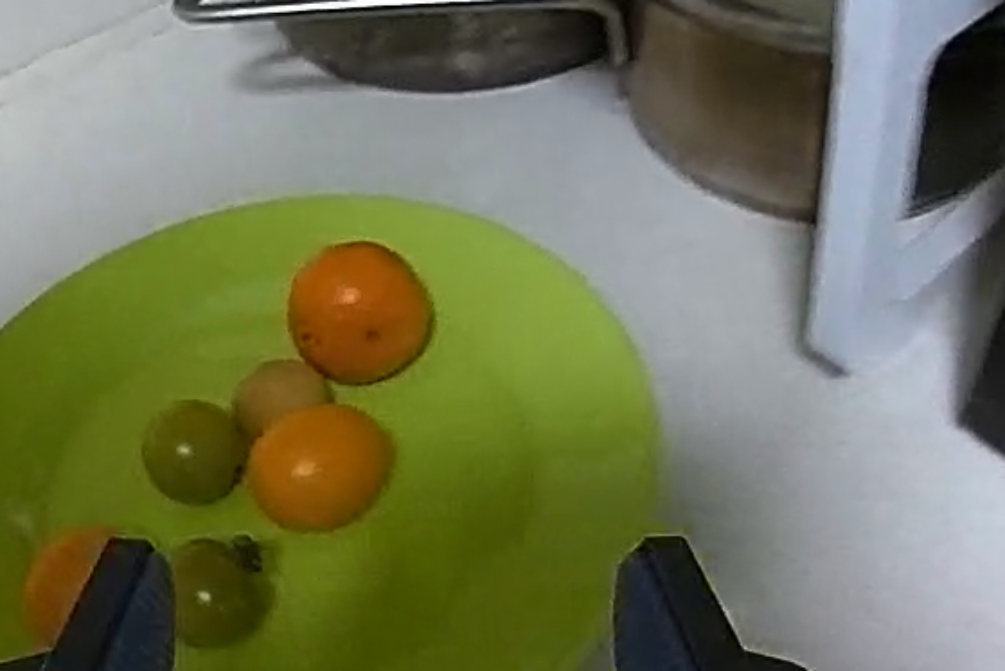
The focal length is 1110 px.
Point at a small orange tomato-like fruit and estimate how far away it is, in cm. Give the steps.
Pixel: (322, 459)
Endpoints: (269, 517), (368, 418)
Span in pixels = sqrt((368 - 269)^2 + (517 - 418)^2) = 140 px
Real span: about 3.7 cm
Depth = focal length * real span / span in pixels = 1110 * 3.7 / 140 = 29.3 cm
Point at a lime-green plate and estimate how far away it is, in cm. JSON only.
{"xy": [423, 621], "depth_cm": 26.7}
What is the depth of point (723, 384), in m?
0.321
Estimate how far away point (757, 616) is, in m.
0.260
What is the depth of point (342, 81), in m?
0.482
